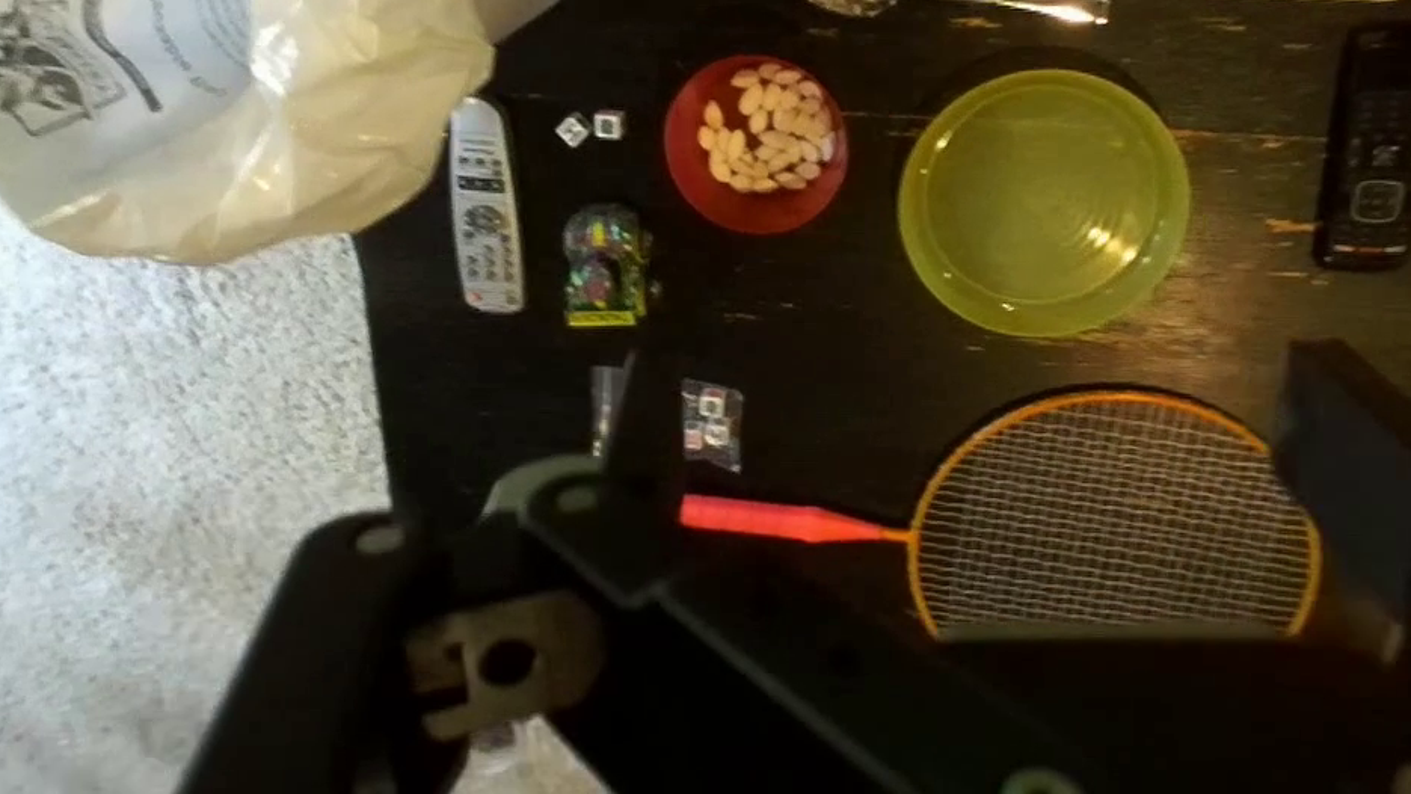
closer one? the racket / the tall lined white bin
tall lined white bin
How far does the green plate lie from the point of view of this shot in m? Digits only.
0.748
How wide should I open the fingers to get around the small red bowl in m? Digits only.
0.128
Set the gripper width for the green plate: how wide is it in m? Digits only.
0.192
Tell me the distance from the viewpoint to the small red bowl. Give it in m. Digits only.
0.782
